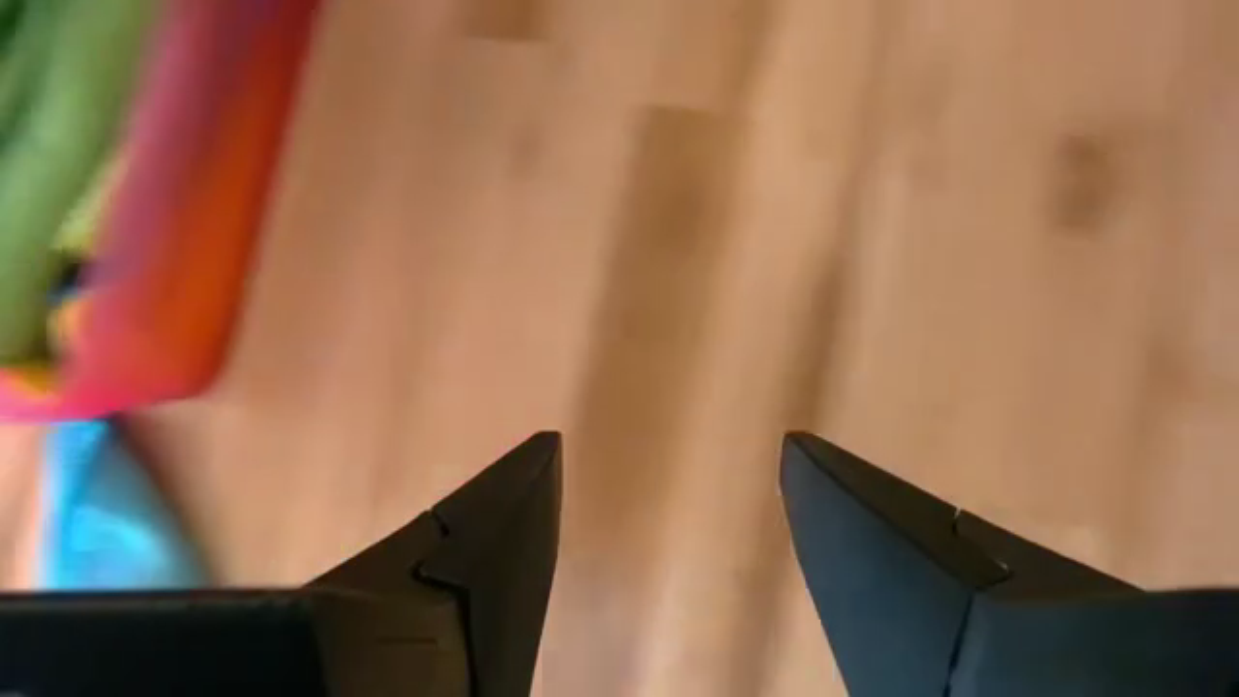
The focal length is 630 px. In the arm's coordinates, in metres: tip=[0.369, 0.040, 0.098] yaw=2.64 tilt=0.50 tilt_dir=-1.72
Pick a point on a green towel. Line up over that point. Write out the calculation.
Green towel: pixel (74, 86)
Spot straight below the gripper: (713, 448)
Offset right in the image ≈ -0.190 m
Offset up in the image ≈ 0.112 m
Image right, in the arm's axes = (cos(yaw), sin(yaw)) = (cos(2.64), sin(2.64)) = (-0.877, 0.481)
Image up, in the arm's axes = (-sin(yaw), cos(yaw)) = (-0.481, -0.877)
Move = offset right × image right + offset up × image up = -0.190 × (-0.877, 0.481) + 0.112 × (-0.481, -0.877) = (0.113, -0.190) m
Target = tip + move = (0.369, 0.040) + (0.113, -0.190) = (0.482, -0.150) m
Distance to move = √(0.113² + (-0.190)²) = 0.221 m
Lined up already (within 0.02 m)? 0.221 ≥ 0.02, so no
